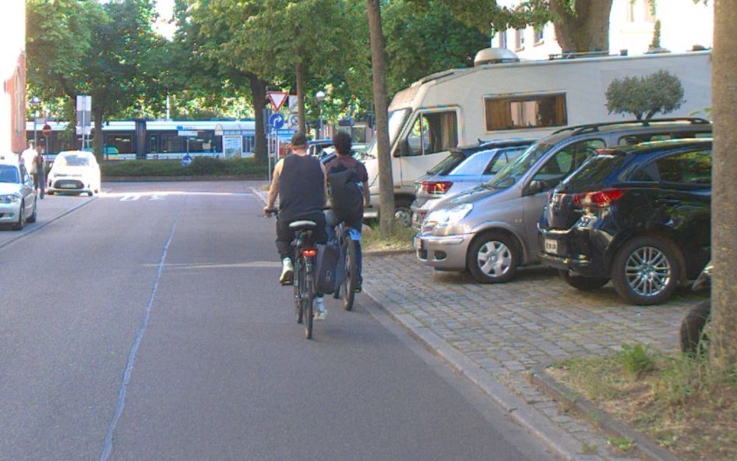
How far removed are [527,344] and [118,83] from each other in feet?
189

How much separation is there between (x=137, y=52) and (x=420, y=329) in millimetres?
54511

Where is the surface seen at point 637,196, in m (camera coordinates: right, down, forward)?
(2.54, -0.31, 12.29)

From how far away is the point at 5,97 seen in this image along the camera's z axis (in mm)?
47228

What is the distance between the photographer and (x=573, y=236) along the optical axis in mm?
12511

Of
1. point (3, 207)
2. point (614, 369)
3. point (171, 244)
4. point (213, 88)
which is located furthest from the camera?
point (213, 88)

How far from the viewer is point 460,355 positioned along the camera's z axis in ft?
33.3

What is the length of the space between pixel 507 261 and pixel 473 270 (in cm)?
39

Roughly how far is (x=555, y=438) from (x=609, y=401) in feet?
2.48

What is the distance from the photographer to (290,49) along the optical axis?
1284 inches

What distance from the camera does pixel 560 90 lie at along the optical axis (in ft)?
72.1

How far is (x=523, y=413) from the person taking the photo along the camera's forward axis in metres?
7.91

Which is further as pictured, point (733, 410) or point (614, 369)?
point (614, 369)

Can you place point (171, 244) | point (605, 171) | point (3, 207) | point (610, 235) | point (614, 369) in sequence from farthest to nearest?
1. point (3, 207)
2. point (171, 244)
3. point (605, 171)
4. point (610, 235)
5. point (614, 369)

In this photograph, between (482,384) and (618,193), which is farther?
(618,193)

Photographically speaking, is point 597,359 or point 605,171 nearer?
point 597,359

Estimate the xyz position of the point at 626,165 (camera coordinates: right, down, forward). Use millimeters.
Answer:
(2491, -610, 12507)

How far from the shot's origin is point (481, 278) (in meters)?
14.7

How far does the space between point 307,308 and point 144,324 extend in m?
1.64

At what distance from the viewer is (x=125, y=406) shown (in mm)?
7833

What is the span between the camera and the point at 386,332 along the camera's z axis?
1160 centimetres

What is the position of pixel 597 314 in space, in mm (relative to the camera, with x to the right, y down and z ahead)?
(2072, 722, 11873)

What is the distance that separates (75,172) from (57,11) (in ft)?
42.5
